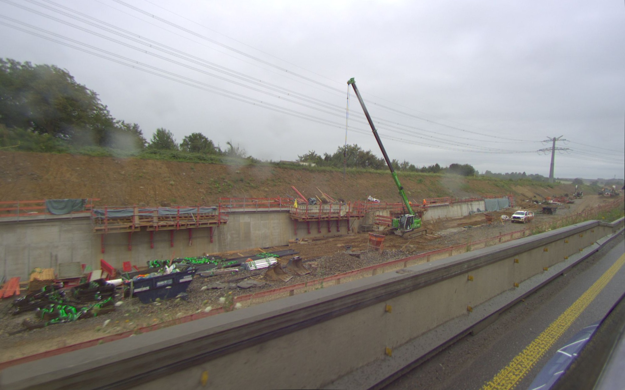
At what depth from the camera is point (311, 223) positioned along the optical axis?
135 ft

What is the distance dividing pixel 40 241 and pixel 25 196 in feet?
18.7

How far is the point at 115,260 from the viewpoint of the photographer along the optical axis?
27543 millimetres

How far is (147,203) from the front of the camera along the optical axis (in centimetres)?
3249

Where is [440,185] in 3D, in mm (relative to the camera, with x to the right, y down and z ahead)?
(31006, -1381, 75567)

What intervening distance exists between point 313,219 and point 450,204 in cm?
3913

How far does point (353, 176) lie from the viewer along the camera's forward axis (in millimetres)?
58920

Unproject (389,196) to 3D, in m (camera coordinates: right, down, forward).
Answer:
(14.52, 0.98, 57.83)

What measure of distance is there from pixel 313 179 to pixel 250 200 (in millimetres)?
15157

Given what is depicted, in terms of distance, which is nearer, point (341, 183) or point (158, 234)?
point (158, 234)

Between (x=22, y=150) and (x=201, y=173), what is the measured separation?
1774 centimetres

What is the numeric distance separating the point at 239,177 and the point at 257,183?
2556mm

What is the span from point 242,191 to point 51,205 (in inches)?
770

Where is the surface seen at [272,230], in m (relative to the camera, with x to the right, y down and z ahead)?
(-4.14, 4.34, 37.43)

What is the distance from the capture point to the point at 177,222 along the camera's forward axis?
28662 mm

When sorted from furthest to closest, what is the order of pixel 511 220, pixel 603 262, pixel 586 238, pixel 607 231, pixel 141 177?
pixel 511 220
pixel 141 177
pixel 607 231
pixel 586 238
pixel 603 262

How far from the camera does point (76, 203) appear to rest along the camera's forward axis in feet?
85.0

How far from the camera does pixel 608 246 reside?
30.0ft

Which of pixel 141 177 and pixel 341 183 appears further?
pixel 341 183

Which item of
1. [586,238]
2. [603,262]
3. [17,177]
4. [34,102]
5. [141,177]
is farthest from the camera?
[34,102]

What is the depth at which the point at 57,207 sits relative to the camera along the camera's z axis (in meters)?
25.2

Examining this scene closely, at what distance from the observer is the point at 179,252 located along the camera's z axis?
101 ft

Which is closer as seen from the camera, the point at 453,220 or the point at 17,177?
the point at 17,177
